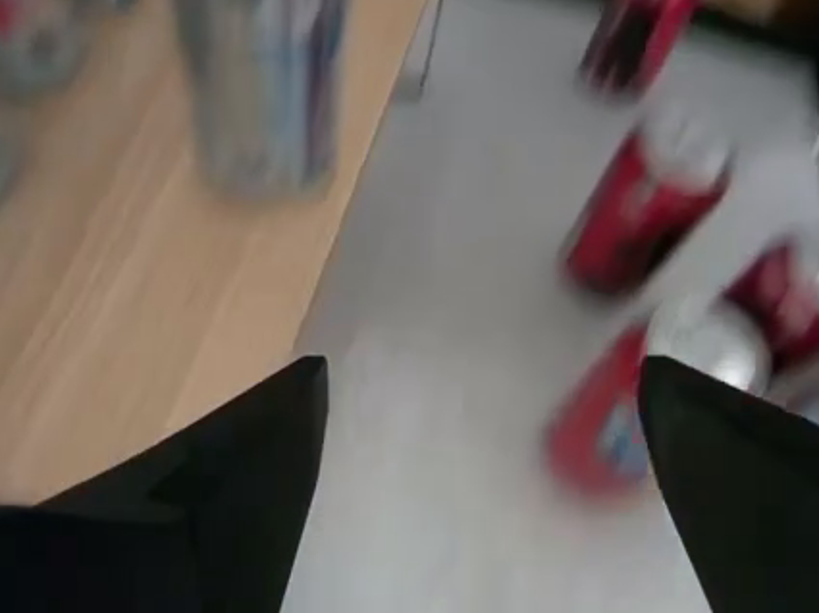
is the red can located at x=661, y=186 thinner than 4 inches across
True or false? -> True
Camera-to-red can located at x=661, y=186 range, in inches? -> 13.1
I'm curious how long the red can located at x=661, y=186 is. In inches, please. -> 4.5
